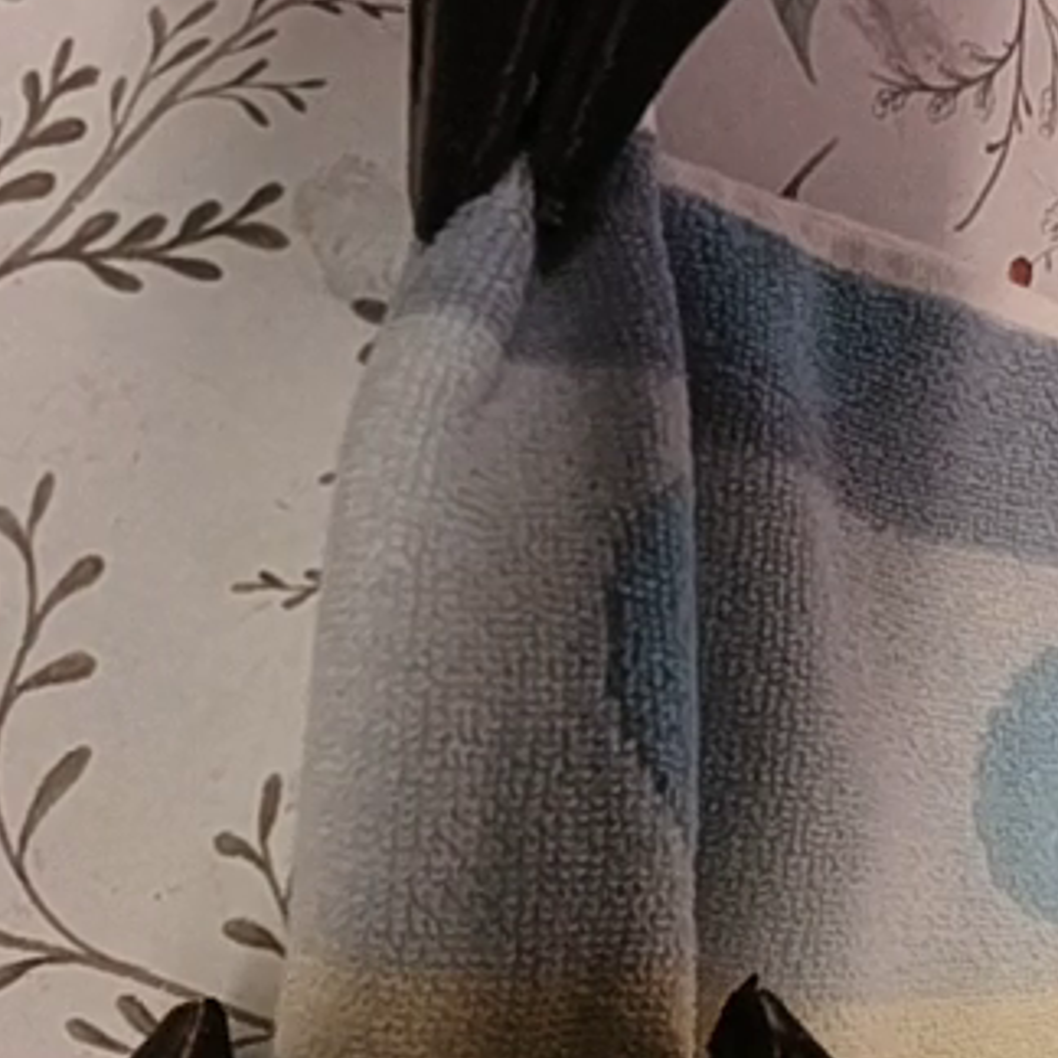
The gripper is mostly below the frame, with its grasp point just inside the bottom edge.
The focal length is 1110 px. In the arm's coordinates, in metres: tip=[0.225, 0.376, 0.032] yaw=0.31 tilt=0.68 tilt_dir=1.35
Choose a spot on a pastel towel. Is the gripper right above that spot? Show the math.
Pastel towel: at (808, 625)
Where the gripper would land: (470, 1026)
Error right in the image ≈ 0.056 m
Error up in the image ≈ 0.037 m
Image right, in the arm's axes = (cos(yaw), sin(yaw)) = (cos(0.31), sin(0.31)) = (0.952, 0.305)
Image up, in the arm's axes = (-sin(yaw), cos(yaw)) = (-0.305, 0.952)
Move = error right · image right + error up · image up = 0.056 · (0.952, 0.305) + 0.037 · (-0.305, 0.952) = (0.042, 0.052) m
New position = tip + move = (0.225, 0.376) + (0.042, 0.052) = (0.267, 0.428) m
Length of the move = √(0.042² + 0.052²) = 0.067 m
Lined up (within 0.02 m)? 0.067 ≥ 0.02, so no
